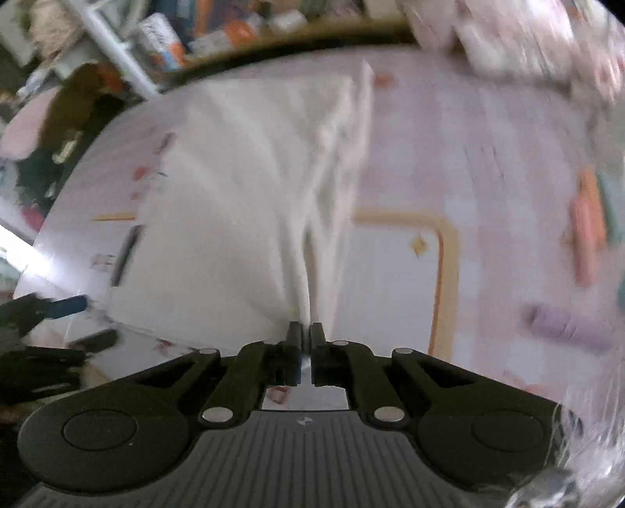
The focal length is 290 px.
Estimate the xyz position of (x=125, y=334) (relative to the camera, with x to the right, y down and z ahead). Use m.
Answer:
(-0.180, 0.076, 0.249)

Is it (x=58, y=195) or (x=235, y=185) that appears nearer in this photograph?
(x=235, y=185)

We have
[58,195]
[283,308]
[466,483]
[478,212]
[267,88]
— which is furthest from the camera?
[58,195]

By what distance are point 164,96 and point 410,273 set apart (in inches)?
25.51

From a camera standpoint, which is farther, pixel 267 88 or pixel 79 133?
pixel 79 133

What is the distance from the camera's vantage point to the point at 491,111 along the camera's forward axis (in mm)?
222

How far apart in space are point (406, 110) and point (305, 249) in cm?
20.1

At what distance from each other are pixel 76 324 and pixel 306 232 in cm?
34.4

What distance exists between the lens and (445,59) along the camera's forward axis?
0.924 feet

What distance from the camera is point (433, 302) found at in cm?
17.2

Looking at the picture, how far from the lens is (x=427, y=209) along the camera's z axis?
202mm

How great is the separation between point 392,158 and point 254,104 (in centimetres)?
14.1

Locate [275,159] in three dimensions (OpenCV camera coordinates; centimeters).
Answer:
(-2.0, -7.6, 21.1)

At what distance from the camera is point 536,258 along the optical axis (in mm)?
155

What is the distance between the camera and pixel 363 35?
0.36 m

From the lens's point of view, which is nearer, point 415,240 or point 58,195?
point 415,240

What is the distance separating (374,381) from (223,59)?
2.109ft

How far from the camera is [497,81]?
0.779 feet

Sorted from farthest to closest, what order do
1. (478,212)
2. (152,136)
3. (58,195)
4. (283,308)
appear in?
(58,195) → (152,136) → (478,212) → (283,308)

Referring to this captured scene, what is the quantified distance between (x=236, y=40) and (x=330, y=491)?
1.990 ft

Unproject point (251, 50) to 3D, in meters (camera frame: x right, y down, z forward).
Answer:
(-0.097, -0.401, 0.447)

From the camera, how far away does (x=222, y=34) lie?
41.4cm

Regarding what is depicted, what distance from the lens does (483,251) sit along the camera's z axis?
0.17 meters
